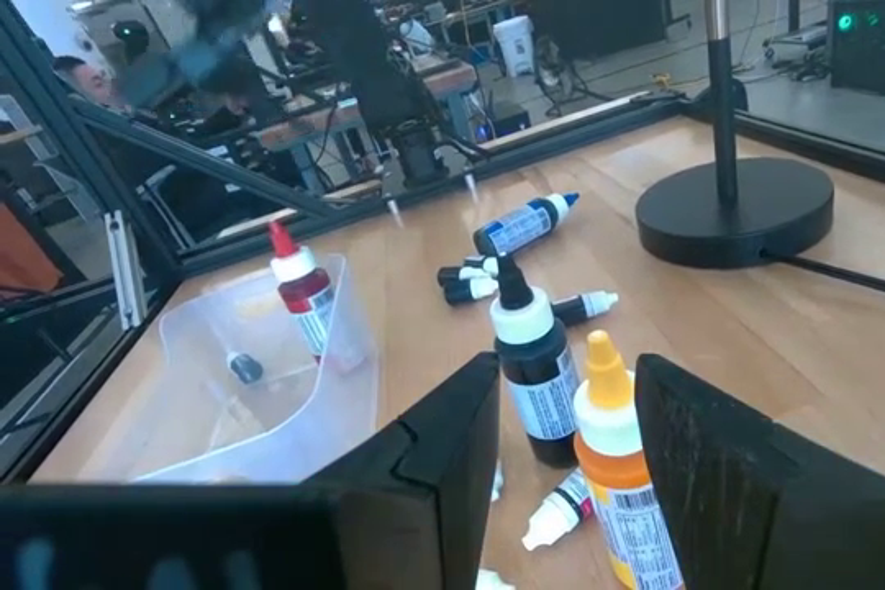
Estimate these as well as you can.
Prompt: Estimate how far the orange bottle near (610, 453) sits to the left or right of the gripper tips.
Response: right: 1.8 cm

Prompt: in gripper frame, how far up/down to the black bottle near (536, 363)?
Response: down: 5.6 cm

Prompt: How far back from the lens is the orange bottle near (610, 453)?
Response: around 17.1 cm

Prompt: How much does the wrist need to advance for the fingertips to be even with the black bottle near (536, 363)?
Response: around 11.8 cm

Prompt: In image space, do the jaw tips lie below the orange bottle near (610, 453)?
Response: no

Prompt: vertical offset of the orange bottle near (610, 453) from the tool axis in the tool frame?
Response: down: 5.1 cm

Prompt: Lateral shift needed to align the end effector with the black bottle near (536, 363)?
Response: left: 0.4 cm

